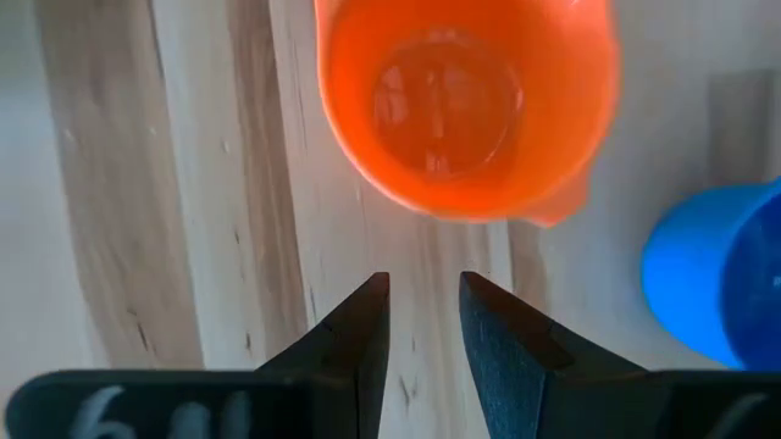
**what sideways move puts the gripper in line with the light blue cup at 712,255?**
Right by 9.6 centimetres.

**How far does the arm still need to advance before the fingertips are even with the light blue cup at 712,255?**
2.2 centimetres.

